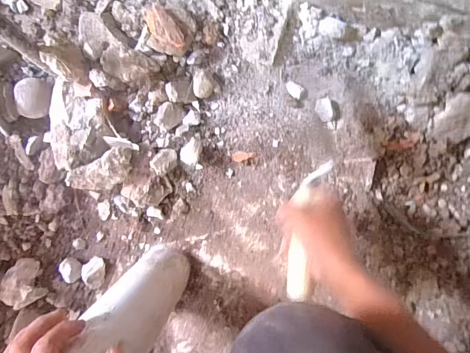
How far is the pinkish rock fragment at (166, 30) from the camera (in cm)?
61.4
